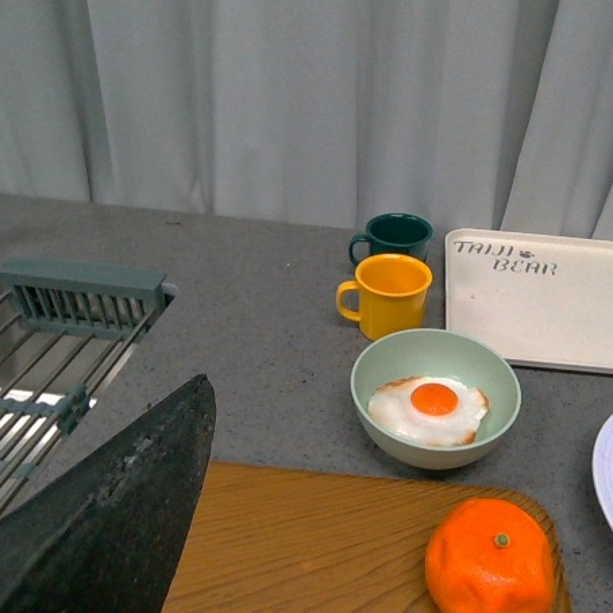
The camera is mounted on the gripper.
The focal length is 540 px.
I need to point straight at the mandarin. How much left/right, how much up/down (centimeters)? Use a full sentence. -> Lining the jaws up with the mandarin requires a translation of 4.8cm right and 20.5cm down.
How far is it from the fingertips to the green bowl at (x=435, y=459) (centimeters)? Use a full sentence. -> The Euclidean distance from the gripper fingertips to the green bowl is 29.5cm.
How far ahead, along the approach direction, is the mandarin from the gripper fingers (centimeters)? Use a full sentence. -> The forward offset of the mandarin from the gripper's fingertips along the tool axis is 10.4cm.
